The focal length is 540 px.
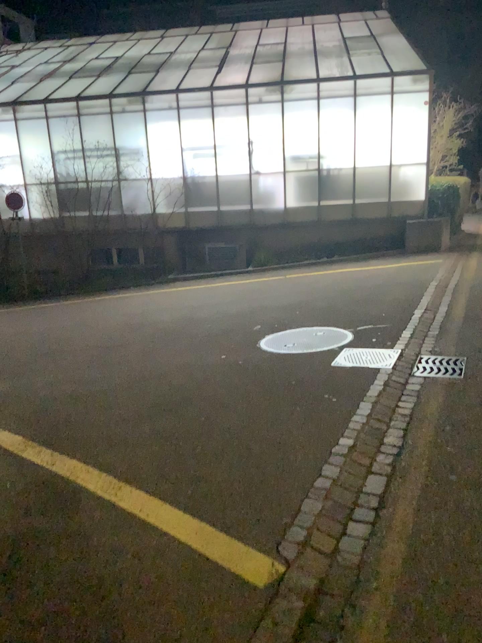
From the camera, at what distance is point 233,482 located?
2824 millimetres

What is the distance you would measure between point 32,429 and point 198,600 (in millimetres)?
2308

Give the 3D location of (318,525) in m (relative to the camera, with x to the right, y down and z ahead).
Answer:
(0.36, 0.96, 2.44)

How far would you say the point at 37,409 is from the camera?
4312mm

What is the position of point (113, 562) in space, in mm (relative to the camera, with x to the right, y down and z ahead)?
(-534, 1044, 2254)

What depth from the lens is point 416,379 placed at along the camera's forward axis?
4191 mm

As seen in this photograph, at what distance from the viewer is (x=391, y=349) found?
4.89 metres

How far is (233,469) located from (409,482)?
0.93 meters

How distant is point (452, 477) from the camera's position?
109 inches

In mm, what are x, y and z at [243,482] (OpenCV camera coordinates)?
(19, 882, 2814)

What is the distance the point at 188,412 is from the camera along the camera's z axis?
12.8 ft

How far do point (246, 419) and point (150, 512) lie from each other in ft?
3.79

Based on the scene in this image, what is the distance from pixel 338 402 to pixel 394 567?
169cm

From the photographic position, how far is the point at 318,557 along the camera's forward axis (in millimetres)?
2236

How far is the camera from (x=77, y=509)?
269 cm

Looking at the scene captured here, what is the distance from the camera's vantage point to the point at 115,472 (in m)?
3.07

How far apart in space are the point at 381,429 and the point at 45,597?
2.11 meters
